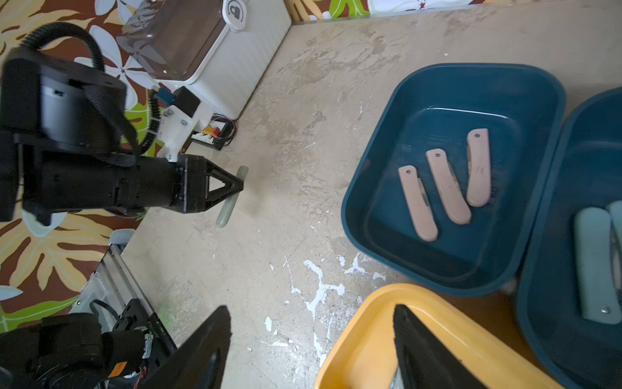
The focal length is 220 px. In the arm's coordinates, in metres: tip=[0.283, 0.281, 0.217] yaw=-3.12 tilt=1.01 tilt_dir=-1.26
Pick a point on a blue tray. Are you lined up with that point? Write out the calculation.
Blue tray: pixel (450, 99)
Going straight down, the gripper lands at: (380, 319)
Gap right in the picture ~ 0.133 m
Gap up in the picture ~ 0.250 m
Picture right, in the arm's axes = (cos(yaw), sin(yaw)) = (cos(-3.12), sin(-3.12)) = (-1.000, -0.022)
Picture up, in the arm's axes = (-sin(yaw), cos(yaw)) = (0.022, -1.000)
Move = gap right * picture right + gap up * picture up = 0.133 * (-1.000, -0.022) + 0.250 * (0.022, -1.000) = (-0.128, -0.253) m
Goal = tip + move = (0.283, 0.281) + (-0.128, -0.253) = (0.155, 0.028) m
Distance to move = sqrt((-0.128)**2 + (-0.253)**2) = 0.284 m
Lined up (within 0.02 m)? 0.284 >= 0.02, so no
